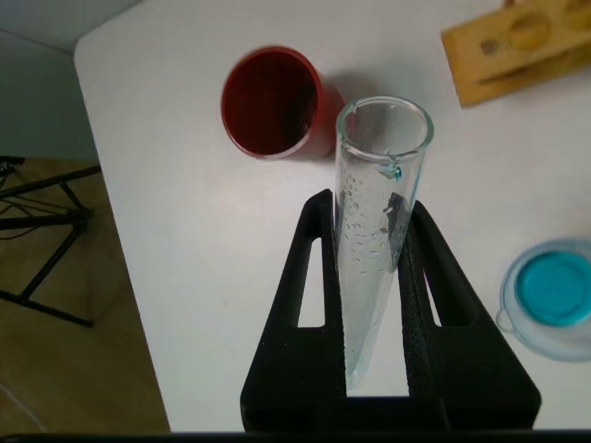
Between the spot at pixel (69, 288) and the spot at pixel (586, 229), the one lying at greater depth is the spot at pixel (69, 288).
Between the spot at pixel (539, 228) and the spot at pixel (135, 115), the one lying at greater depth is the spot at pixel (135, 115).
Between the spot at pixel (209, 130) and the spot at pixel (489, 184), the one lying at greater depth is the spot at pixel (209, 130).
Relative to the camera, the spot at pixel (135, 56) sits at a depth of 455 mm.
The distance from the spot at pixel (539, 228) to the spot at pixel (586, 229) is 34 mm.
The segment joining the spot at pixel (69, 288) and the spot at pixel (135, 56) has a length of 1438 mm.
